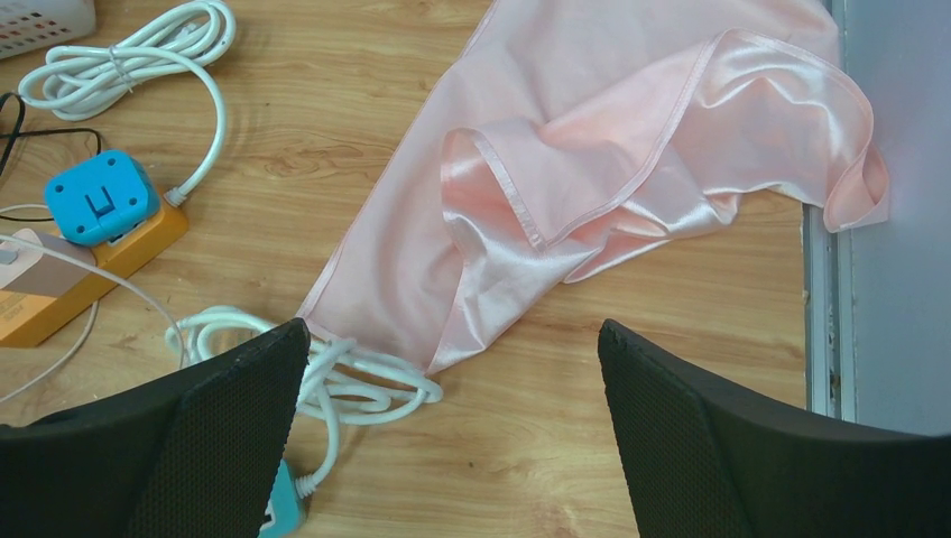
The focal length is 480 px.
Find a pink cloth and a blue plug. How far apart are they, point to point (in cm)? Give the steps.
Pink cloth: pixel (619, 111), depth ≈ 36.0 cm
Blue plug: pixel (100, 196), depth ≈ 34.6 cm
Gap in the image plane ≈ 38.5 cm
Depth gap = 36.0 - 34.6 = 1.4 cm
Distance = sqrt(gap in the image plane^2 + depth gap^2) = sqrt(38.5^2 + 1.4^2) = 38.5 cm
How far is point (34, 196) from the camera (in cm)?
40.8
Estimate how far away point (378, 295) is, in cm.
36.2
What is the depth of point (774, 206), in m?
0.36
